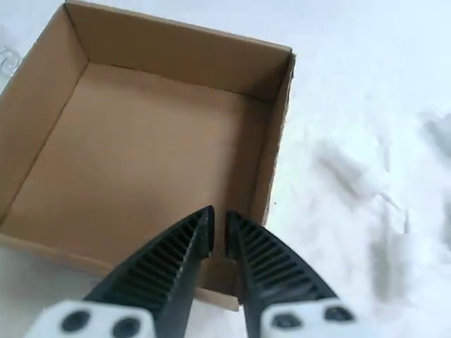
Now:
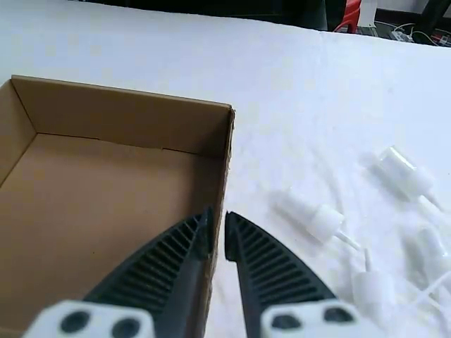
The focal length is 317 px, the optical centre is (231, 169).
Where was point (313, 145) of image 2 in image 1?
[369, 93]
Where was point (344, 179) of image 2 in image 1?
[397, 135]
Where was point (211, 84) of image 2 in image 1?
[264, 12]
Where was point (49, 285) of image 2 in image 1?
[111, 214]
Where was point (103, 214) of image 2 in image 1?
[156, 151]
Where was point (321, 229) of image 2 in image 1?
[367, 187]
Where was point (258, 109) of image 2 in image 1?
[314, 47]
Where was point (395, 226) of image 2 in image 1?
[441, 188]
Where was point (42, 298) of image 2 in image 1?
[105, 225]
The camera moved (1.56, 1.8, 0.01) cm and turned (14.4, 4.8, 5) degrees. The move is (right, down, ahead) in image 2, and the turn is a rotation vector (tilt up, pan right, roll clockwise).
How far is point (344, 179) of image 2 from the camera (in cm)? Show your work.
Same point in image 1: (397, 135)
Lens distortion: small
With the camera's turn undone = (397, 135) rotated by (-14.4, -4.8, -5) degrees = (364, 202)
Parallax in y = 202 - 179 = 23 px
Pixels from centre = 202 - 169 = 33 px
Depth = (focal length × move down - pixels from centre × move ahead) / parallax = (317 × 1.8 - 33 × 0.01) / 23 = (570.6 - 0.33) / 23 = 570.27 / 23 = 24.8 cm
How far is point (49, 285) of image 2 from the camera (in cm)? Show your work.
Same point in image 1: (111, 214)
Lens distortion: small
With the camera's turn undone = (111, 214) rotated by (-14.4, -4.8, -5) degrees = (77, 317)
Parallax in y = 317 - 285 = 32 px
Pixels from centre = 317 - 169 = 148 px
Depth = (focal length × move down - pixels from centre × move ahead) / parallax = (317 × 1.8 - 148 × 0.01) / 32 = (570.6 - 1.48) / 32 = 569.12 / 32 = 17.8 cm
